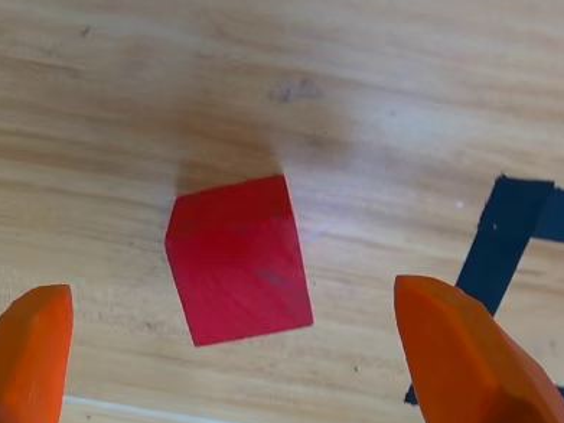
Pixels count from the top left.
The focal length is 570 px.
Q: width check, the small red cube vs 90 mm: is it wider
(Y/N)
A: N
Q: What's the camera depth reading for the small red cube in millimeters?
A: 169
